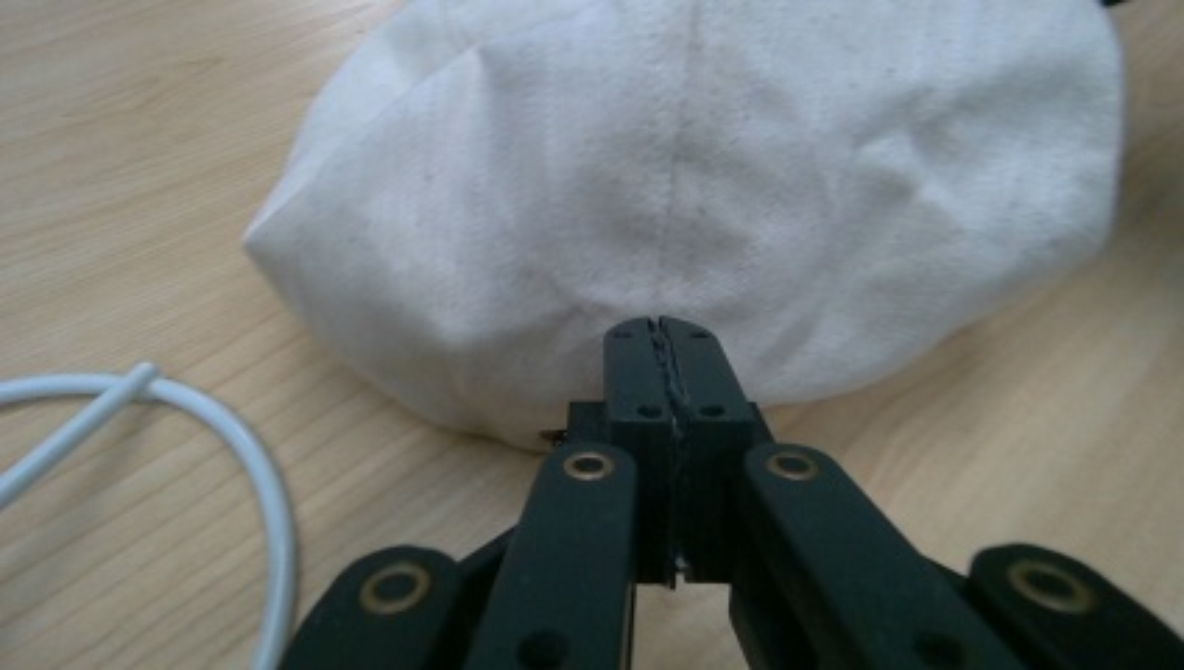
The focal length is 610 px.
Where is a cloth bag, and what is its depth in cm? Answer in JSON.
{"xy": [800, 174], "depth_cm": 11.8}
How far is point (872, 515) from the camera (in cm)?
6.3
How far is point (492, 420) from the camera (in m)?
0.134
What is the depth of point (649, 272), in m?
0.101
